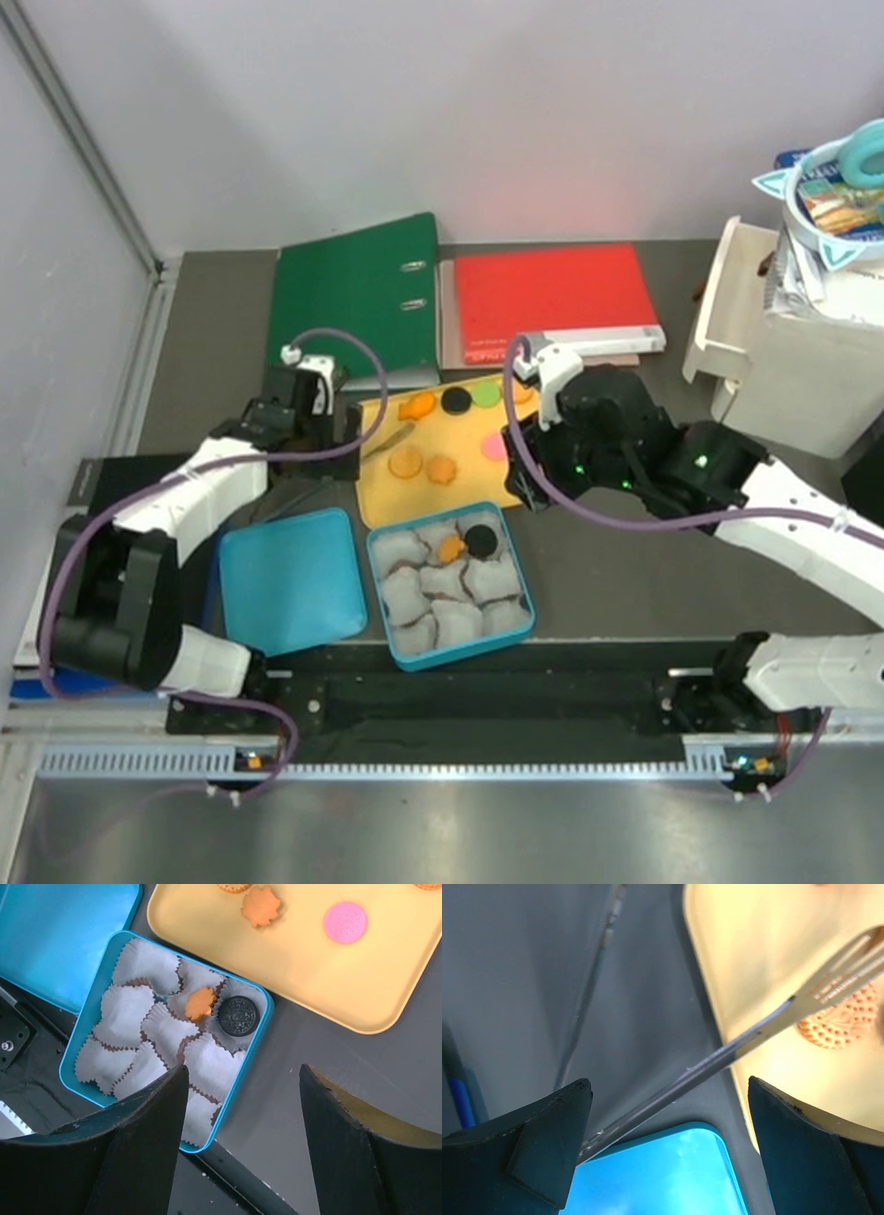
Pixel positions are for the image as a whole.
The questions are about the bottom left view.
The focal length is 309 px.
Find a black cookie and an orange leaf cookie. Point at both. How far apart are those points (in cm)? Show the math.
Black cookie: pixel (239, 1015), depth ≈ 33.5 cm
Orange leaf cookie: pixel (199, 1002), depth ≈ 33.5 cm
Difference in the image plane ≈ 4.5 cm
Depth difference = 33.5 - 33.5 = 0.0 cm
Straight-line distance = sqrt(difference in the image plane^2 + depth difference^2) = sqrt(4.5^2 + 0.0^2) = 4.5 cm
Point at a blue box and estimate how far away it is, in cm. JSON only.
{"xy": [269, 1007], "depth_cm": 30.7}
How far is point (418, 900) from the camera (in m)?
0.31
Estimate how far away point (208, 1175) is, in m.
0.36
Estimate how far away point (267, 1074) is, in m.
0.34
